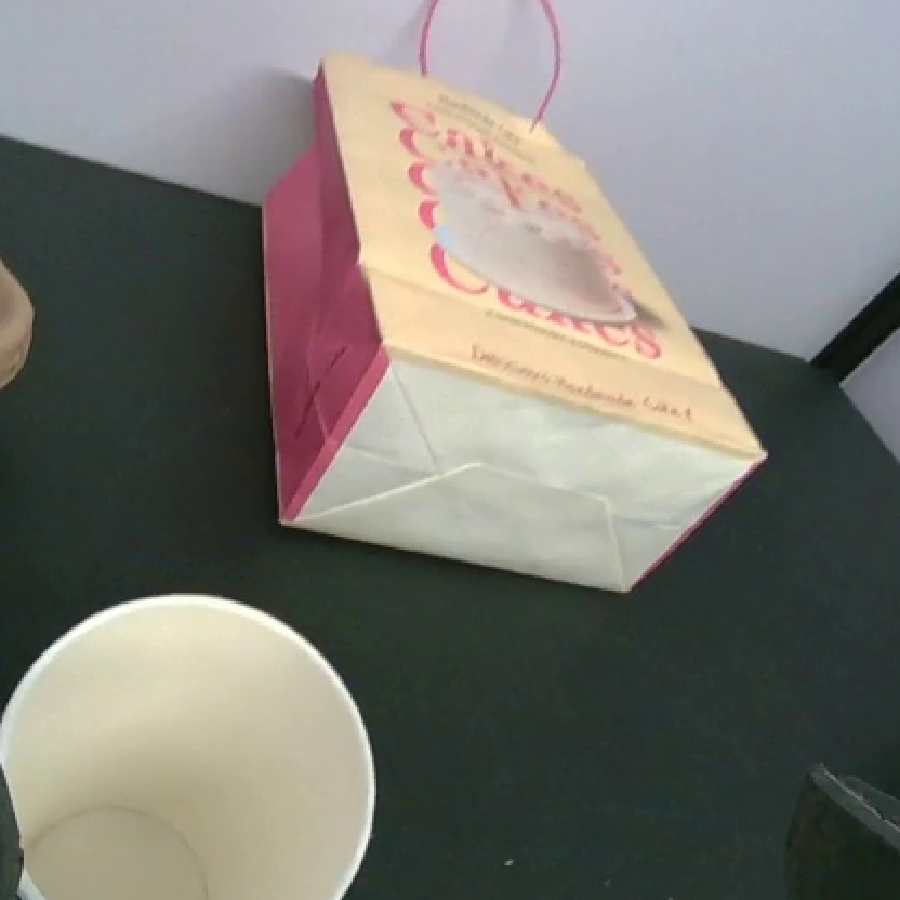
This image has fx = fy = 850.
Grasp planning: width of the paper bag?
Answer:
It measures about 249 millimetres.
